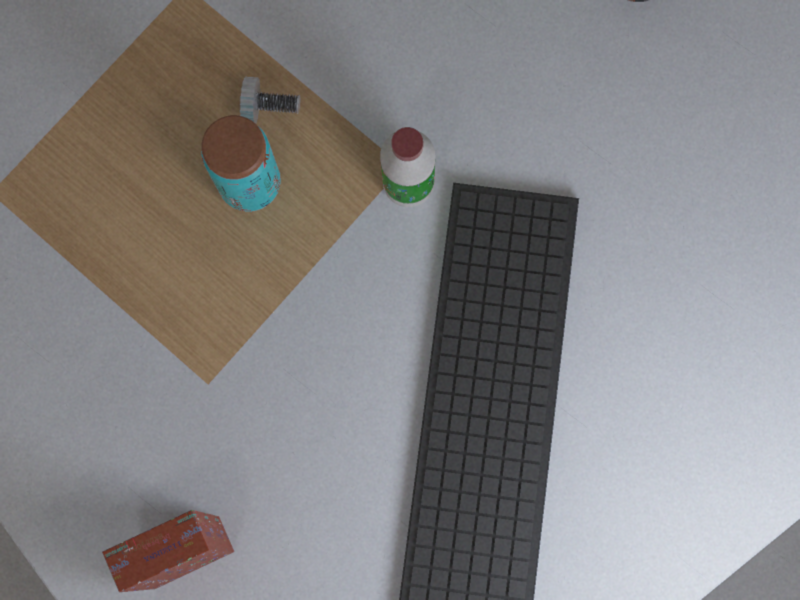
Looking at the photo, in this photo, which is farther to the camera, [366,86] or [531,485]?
[366,86]

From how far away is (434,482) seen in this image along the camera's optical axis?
1.388 meters

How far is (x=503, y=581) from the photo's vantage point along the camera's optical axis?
4.493ft

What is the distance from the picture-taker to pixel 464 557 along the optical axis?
1.374 meters

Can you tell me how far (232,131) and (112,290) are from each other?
0.229m

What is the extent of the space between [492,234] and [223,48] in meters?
0.348

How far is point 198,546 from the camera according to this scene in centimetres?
122.7

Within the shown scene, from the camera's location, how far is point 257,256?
1450 millimetres

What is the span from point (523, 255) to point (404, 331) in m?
0.143

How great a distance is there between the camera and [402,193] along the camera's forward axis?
1405mm

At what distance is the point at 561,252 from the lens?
4.687 feet

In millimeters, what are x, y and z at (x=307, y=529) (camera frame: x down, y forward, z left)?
(227, 1398, 92)

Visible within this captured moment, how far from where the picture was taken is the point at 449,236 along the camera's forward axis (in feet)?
4.713

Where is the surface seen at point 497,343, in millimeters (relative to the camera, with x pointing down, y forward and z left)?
(44, 1416, -98)

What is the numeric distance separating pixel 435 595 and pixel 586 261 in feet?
1.211

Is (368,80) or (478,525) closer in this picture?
(478,525)
